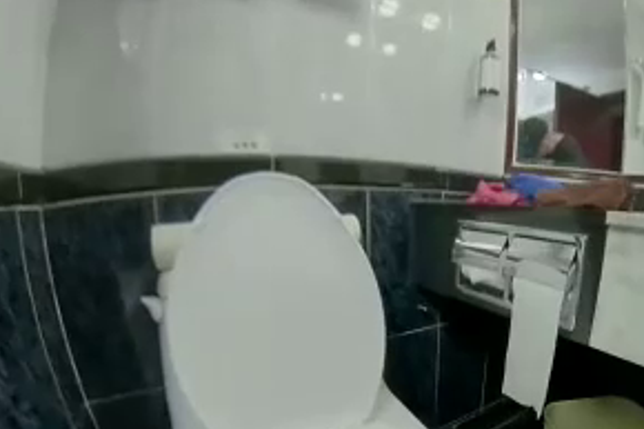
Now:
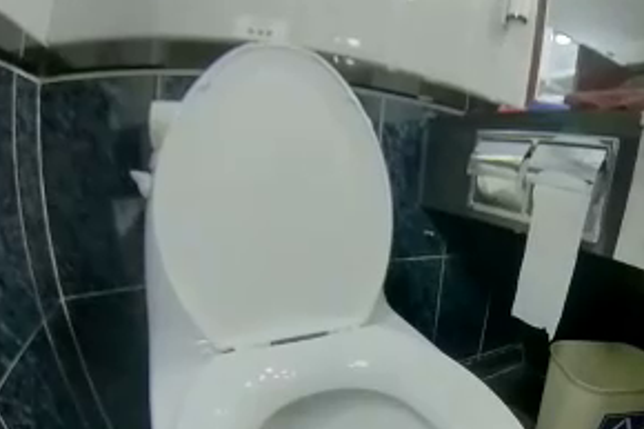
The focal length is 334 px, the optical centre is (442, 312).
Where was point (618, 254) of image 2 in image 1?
[593, 341]
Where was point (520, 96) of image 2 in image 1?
[499, 165]
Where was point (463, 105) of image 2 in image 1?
[444, 184]
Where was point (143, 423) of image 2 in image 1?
out of view
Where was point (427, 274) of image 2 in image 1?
[424, 344]
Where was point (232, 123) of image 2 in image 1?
[230, 257]
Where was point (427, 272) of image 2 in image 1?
[424, 342]
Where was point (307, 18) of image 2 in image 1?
[289, 124]
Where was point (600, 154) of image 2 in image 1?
[571, 249]
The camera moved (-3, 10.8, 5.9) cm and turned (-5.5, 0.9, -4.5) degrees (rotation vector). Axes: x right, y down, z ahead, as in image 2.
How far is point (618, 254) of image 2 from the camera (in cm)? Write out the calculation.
Same point in image 1: (593, 341)
Lens distortion: too large to triangulate
Depth by eye ≈ 48.0 cm
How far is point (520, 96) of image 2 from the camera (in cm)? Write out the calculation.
Same point in image 1: (499, 165)
Lens distortion: too large to triangulate
Depth by eye ≈ 90.3 cm
